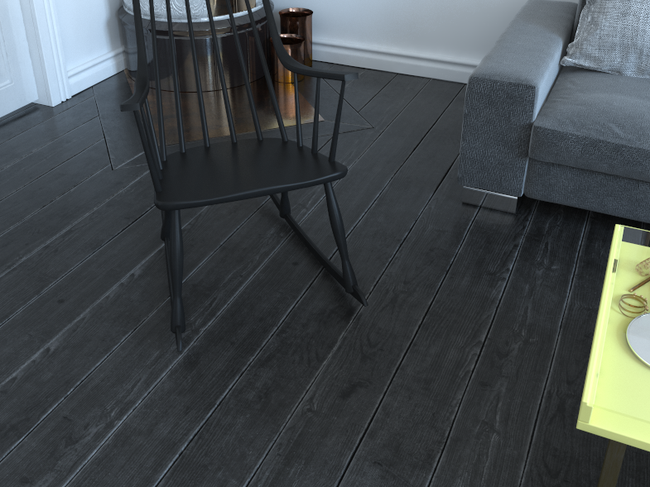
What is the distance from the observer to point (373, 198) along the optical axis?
2.59m

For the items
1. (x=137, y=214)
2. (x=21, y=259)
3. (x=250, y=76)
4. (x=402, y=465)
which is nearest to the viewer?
(x=402, y=465)

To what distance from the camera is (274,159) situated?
2.07 meters

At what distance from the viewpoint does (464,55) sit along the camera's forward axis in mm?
3447

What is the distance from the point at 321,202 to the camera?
2566 mm

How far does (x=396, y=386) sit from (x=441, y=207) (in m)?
0.88

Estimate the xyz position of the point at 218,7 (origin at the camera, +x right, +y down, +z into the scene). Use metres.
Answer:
(-0.49, -1.08, 3.24)

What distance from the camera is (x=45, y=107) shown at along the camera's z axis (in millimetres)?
3264

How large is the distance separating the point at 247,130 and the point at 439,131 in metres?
0.81

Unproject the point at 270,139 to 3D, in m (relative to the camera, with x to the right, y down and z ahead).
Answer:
(-0.17, -0.32, 2.24)

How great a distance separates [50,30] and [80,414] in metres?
2.02

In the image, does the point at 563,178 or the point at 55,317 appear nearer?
the point at 55,317

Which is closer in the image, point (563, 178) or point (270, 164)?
point (270, 164)

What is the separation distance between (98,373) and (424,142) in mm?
1639

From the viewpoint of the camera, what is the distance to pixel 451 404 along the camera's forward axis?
1.79 m

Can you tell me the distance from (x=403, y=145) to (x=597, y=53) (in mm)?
812

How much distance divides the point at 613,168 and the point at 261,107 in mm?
1601

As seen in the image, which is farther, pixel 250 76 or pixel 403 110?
pixel 250 76

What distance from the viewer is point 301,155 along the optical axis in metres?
2.07

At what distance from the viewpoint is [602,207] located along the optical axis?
2334 millimetres

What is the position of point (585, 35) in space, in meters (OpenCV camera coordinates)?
(0.92, -0.74, 2.53)

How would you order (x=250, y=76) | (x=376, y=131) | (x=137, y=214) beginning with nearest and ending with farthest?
(x=137, y=214) → (x=376, y=131) → (x=250, y=76)

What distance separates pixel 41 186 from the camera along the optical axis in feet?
8.71
